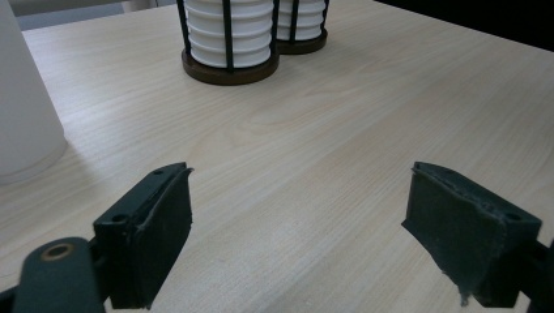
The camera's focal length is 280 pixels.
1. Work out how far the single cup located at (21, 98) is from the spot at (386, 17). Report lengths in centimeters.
49.1 cm
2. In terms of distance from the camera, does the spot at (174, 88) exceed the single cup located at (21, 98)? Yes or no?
yes
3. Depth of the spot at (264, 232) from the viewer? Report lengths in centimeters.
16.4 cm
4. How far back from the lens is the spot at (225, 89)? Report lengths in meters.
0.277 m
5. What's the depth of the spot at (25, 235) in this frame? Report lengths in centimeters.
15.5 cm
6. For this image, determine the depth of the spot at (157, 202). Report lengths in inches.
2.9 in
